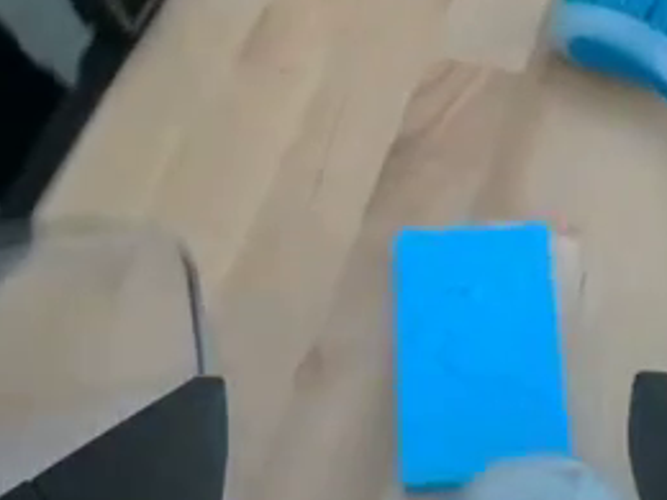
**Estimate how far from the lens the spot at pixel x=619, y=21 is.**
35.9cm from the camera.

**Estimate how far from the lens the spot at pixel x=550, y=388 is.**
30.3cm from the camera.

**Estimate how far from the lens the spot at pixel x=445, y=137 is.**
37.9cm from the camera.

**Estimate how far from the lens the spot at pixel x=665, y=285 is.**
32.9cm from the camera.

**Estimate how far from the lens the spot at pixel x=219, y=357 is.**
34.5cm from the camera.

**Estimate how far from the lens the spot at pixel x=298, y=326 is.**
34.6cm from the camera.

